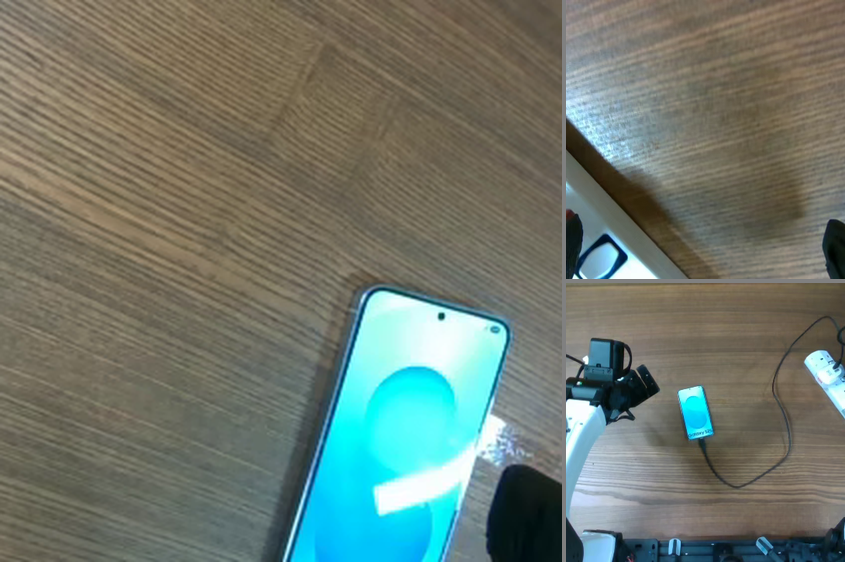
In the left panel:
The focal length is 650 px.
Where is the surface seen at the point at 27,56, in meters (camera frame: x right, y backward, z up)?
(-0.080, -0.194, 0.071)

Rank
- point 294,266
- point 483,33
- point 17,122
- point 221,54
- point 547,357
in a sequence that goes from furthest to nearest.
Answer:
point 547,357 > point 483,33 > point 294,266 > point 221,54 > point 17,122

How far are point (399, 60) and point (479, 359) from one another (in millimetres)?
120

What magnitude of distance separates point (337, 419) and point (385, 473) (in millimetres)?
31

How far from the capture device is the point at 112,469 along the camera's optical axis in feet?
0.730

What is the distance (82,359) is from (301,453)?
3.67 inches

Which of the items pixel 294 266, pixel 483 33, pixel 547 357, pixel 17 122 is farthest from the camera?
pixel 547 357

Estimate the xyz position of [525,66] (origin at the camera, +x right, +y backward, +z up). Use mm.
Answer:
(96, -273, 86)

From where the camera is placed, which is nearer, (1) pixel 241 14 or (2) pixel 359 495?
(1) pixel 241 14

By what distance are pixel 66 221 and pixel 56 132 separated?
0.029m

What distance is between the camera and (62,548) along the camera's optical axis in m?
0.219

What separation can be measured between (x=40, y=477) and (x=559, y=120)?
24.7cm

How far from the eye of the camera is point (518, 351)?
290mm

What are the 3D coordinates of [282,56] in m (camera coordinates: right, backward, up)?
(0.000, -0.230, 0.079)

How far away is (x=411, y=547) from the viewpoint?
0.269 metres

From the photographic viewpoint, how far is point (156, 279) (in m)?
0.220

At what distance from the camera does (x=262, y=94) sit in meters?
0.228

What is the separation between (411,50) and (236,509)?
0.185m

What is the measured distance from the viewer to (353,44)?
240 mm

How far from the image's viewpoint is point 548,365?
0.977 ft

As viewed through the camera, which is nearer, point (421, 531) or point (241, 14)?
point (241, 14)

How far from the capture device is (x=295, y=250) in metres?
0.241

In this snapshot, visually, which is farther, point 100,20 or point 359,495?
point 359,495
